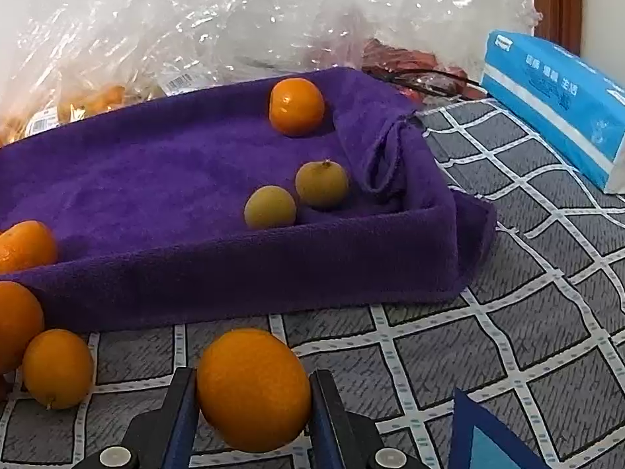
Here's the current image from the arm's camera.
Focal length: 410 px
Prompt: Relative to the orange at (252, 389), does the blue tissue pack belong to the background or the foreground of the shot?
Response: the background

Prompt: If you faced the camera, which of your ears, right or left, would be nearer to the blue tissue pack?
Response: left

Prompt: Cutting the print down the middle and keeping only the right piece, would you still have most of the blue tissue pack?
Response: yes

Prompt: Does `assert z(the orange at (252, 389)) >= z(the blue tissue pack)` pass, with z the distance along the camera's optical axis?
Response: no

